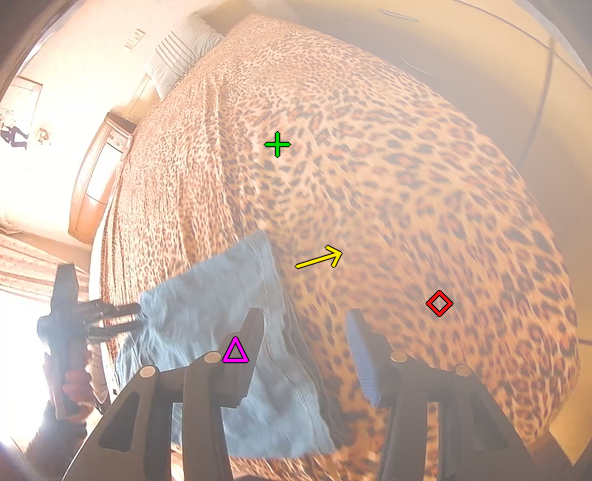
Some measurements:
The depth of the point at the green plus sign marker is 9.8 in.
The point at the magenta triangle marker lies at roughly 3.4 in from the camera.
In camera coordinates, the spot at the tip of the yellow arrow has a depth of 7.2 in.
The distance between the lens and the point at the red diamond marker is 5.4 in.
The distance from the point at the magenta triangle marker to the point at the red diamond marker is 5.3 in.
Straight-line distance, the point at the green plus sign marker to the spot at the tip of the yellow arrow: 6.2 in.
